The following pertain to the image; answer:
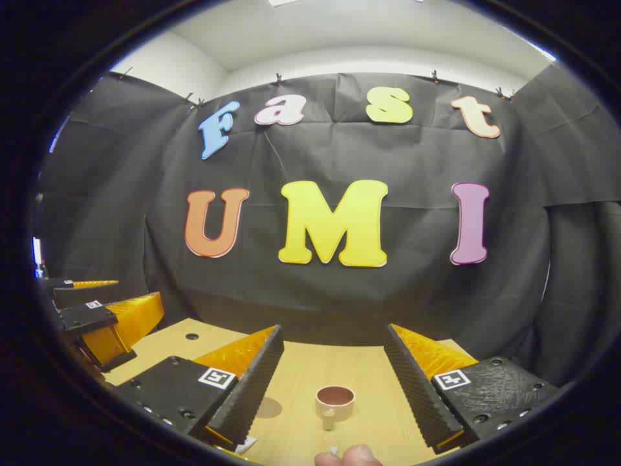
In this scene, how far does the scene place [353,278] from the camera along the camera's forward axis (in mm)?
637

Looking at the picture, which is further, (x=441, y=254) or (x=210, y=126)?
(x=210, y=126)

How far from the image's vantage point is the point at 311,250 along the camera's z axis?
677 mm

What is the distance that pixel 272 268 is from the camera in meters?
0.701

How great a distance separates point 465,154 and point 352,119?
17.95 inches

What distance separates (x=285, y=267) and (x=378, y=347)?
0.449 m

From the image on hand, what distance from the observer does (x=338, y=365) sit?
1.651 ft

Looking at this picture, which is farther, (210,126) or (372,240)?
(210,126)

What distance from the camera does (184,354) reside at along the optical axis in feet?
1.572

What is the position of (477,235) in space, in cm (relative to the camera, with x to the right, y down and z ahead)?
(55.8, -0.5, 55.7)

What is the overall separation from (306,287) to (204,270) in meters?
0.431

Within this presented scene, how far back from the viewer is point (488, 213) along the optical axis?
55.8 centimetres

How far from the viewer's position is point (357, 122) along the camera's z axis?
0.695m

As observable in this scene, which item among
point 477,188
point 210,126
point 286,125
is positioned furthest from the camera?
point 210,126

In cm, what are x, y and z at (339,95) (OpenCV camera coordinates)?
(9.7, -66.5, 71.9)

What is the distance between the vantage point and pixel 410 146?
64.5cm

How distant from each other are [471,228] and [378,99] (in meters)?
0.683

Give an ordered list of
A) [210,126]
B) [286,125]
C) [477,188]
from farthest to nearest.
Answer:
[210,126]
[286,125]
[477,188]

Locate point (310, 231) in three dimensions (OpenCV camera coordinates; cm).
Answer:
(-0.1, -0.7, 68.0)

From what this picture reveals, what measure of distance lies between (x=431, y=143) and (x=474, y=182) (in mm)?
228

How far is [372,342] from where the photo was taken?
61.2 cm

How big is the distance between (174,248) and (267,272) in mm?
482

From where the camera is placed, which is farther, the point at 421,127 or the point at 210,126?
the point at 210,126
